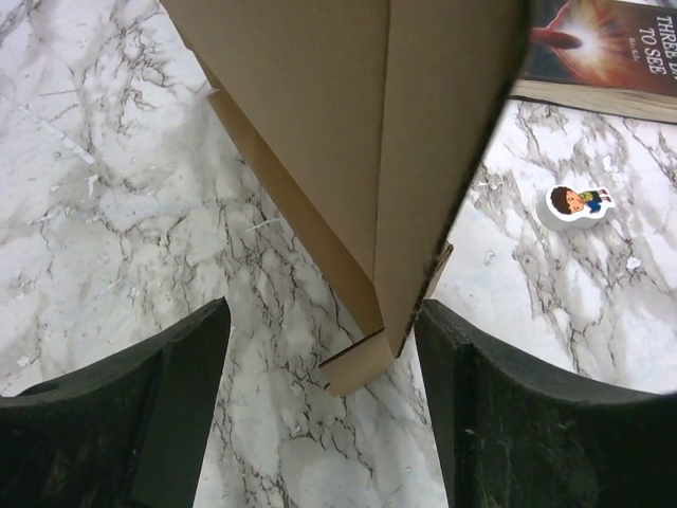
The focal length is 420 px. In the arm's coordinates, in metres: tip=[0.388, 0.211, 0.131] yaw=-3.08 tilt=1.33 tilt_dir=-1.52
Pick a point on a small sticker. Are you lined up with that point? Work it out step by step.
Small sticker: at (571, 202)
Spot straight below the gripper: (317, 369)
Offset right in the image ~ 0.178 m
Offset up in the image ~ 0.111 m
Image right, in the arm's axes = (cos(yaw), sin(yaw)) = (cos(-3.08), sin(-3.08)) = (-0.998, -0.062)
Image up, in the arm's axes = (-sin(yaw), cos(yaw)) = (0.062, -0.998)
Move = offset right * image right + offset up * image up = 0.178 * (-0.998, -0.062) + 0.111 * (0.062, -0.998) = (-0.171, -0.122) m
New position = tip + move = (0.388, 0.211) + (-0.171, -0.122) = (0.217, 0.089) m
Distance to move = sqrt((-0.171)**2 + (-0.122)**2) = 0.210 m
Lined up (within 0.02 m)? 0.210 >= 0.02, so no
